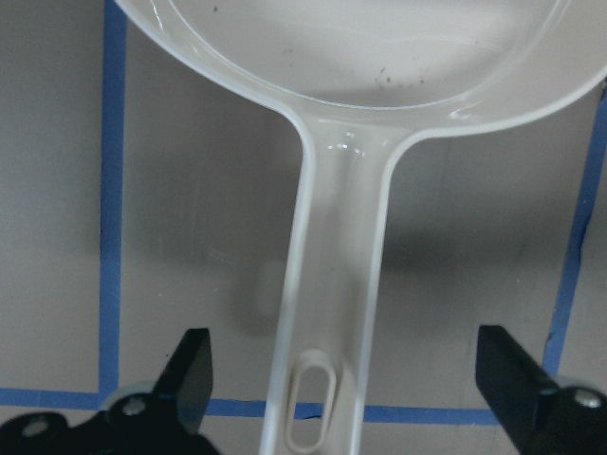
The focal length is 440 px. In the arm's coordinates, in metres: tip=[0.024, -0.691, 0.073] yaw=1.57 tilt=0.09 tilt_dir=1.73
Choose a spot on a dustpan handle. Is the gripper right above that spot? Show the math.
Dustpan handle: at (332, 285)
Where the gripper would land: (342, 333)
Gap right in the picture ~ -0.003 m
Gap up in the picture ~ 0.019 m
Picture right, in the arm's axes = (cos(yaw), sin(yaw)) = (cos(1.57), sin(1.57)) = (0.001, 1.000)
Picture up, in the arm's axes = (-sin(yaw), cos(yaw)) = (-1.000, 0.001)
Move = gap right * picture right + gap up * picture up = -0.003 * (0.001, 1.000) + 0.019 * (-1.000, 0.001) = (-0.019, -0.003) m
New position = tip + move = (0.024, -0.691) + (-0.019, -0.003) = (0.005, -0.694) m
Length of the move = sqrt((-0.019)**2 + (-0.003)**2) = 0.019 m
Lined up (within 0.02 m)? 0.019 < 0.02, so yes
